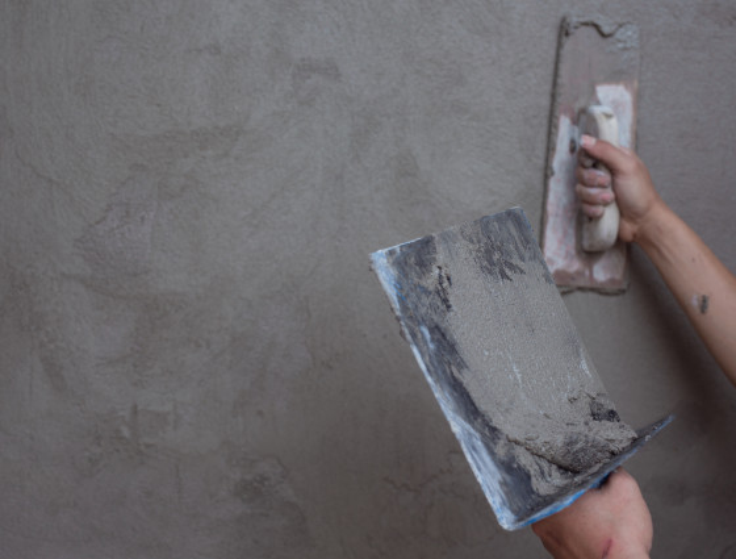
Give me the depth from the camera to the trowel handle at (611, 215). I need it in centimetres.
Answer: Looks like 95.4cm.
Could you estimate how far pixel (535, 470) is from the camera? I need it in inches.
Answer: Depth: 29.3in.
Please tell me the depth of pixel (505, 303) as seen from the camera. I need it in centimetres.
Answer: 79.2cm or so.
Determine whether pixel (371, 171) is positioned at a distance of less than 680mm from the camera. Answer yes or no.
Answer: No
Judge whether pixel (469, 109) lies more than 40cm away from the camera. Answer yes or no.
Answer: Yes
